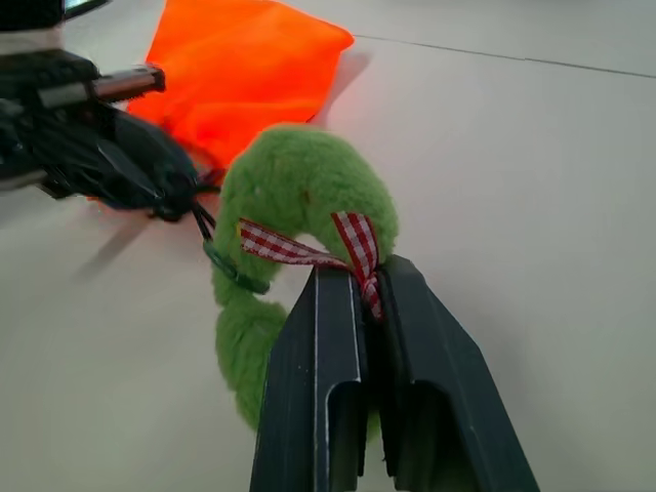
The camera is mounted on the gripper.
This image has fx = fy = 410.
Q1. depth from camera for the spot at x=108, y=240
Measure in cm.
A1. About 21.4 centimeters from the camera.

Q2. How much distance separates the camera from the spot at x=89, y=222 in cm?
A2. It's 22.4 centimeters away.

Q3. Identify the one closer to the camera: the spot at x=356, y=40 or the spot at x=71, y=90.
A3. Pretty sure it's the spot at x=71, y=90.

Q4. How far away from the viewer does the spot at x=347, y=261 sit in cm?
A4. Approximately 8.6 centimeters.

Q5. From this vantage point, how far off is the spot at x=200, y=62 in cm?
A5. About 29.8 centimeters from the camera.

Q6. So is the spot at x=177, y=63 further from the camera than 70 centimeters, would you say? Return a boolean.
A6. False

